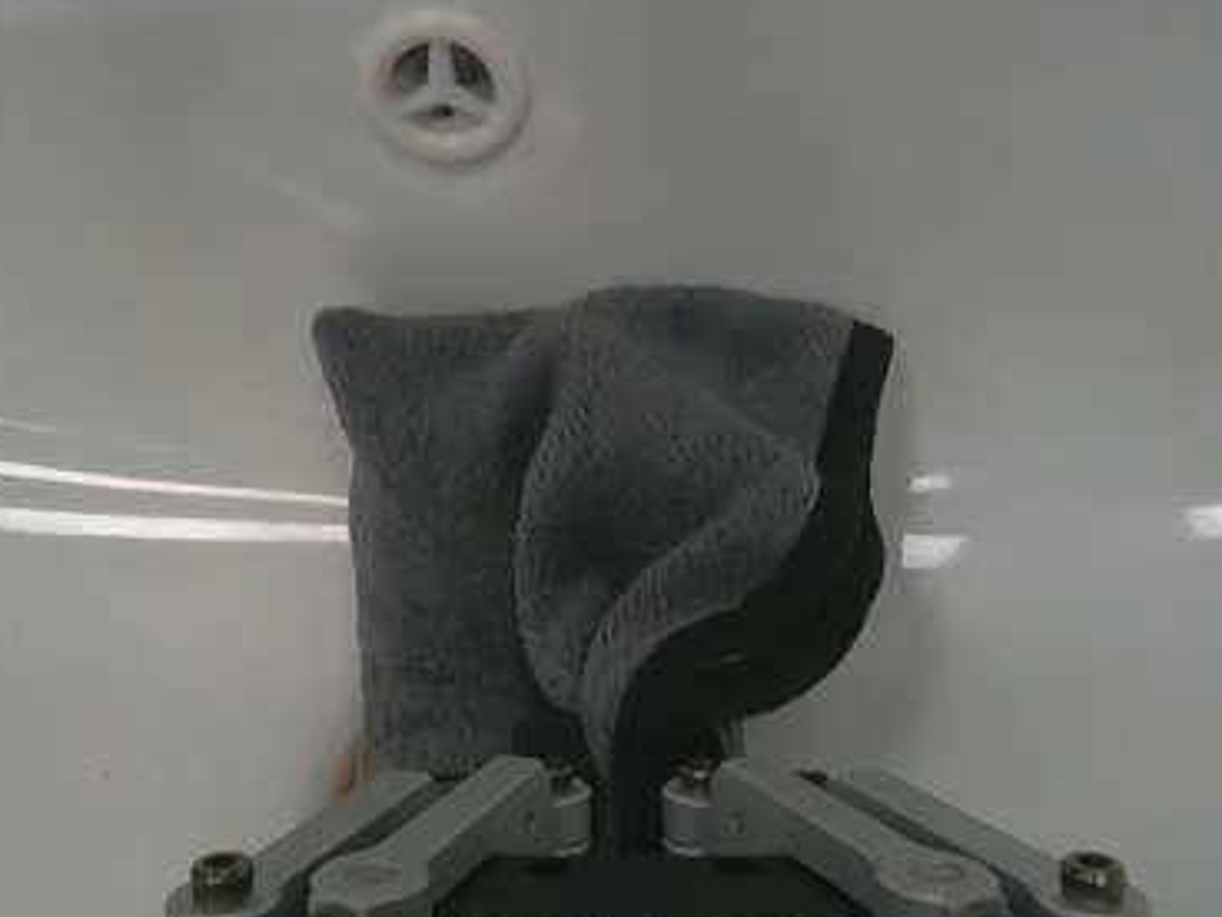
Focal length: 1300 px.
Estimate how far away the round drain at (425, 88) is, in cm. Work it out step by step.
True span: about 2.7 cm
Edges: (363, 88), (526, 88)
Apparent span = 526 - 363 = 163 px
Depth = focal length * true span / apparent span = 1300 * 2.7 / 163 = 21.5 cm
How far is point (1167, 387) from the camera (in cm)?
21.6
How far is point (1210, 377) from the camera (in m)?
0.215
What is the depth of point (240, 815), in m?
0.248
